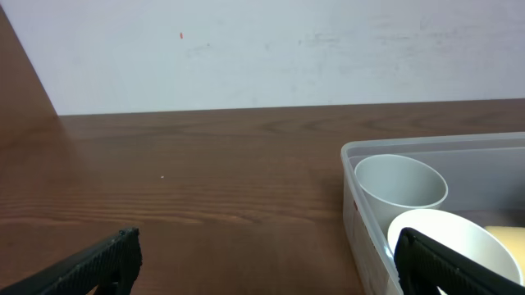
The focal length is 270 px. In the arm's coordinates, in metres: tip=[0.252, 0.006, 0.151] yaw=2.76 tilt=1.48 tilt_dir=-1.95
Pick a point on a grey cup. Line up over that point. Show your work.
Grey cup: pixel (399, 184)
Where the gripper would land: below the image
Error right in the image ≈ 0.136 m
Error up in the image ≈ 0.154 m
Image right, in the arm's axes = (cos(yaw), sin(yaw)) = (cos(2.76), sin(2.76)) = (-0.928, 0.372)
Image up, in the arm's axes = (-sin(yaw), cos(yaw)) = (-0.372, -0.928)
Move = error right · image right + error up · image up = 0.136 · (-0.928, 0.372) + 0.154 · (-0.372, -0.928) = (-0.183, -0.092) m
New position = tip + move = (0.252, 0.006) + (-0.183, -0.092) = (0.069, -0.086) m
Length of the move = √((-0.183)² + (-0.092)²) = 0.205 m
Lined up before the move (within 0.02 m)? 0.205 ≥ 0.02, so no
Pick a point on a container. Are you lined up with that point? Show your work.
Container: pixel (354, 205)
Where the gripper would land: below the image
Error right in the image ≈ 0.070 m
Error up in the image ≈ 0.098 m
Image right, in the arm's axes = (cos(yaw), sin(yaw)) = (cos(2.76), sin(2.76)) = (-0.928, 0.372)
Image up, in the arm's axes = (-sin(yaw), cos(yaw)) = (-0.372, -0.928)
Move = error right · image right + error up · image up = 0.070 · (-0.928, 0.372) + 0.098 · (-0.372, -0.928) = (-0.101, -0.065) m
New position = tip + move = (0.252, 0.006) + (-0.101, -0.065) = (0.151, -0.059) m
Length of the move = √((-0.101)² + (-0.065)²) = 0.120 m
Lined up (within 0.02 m)? 0.120 ≥ 0.02, so no
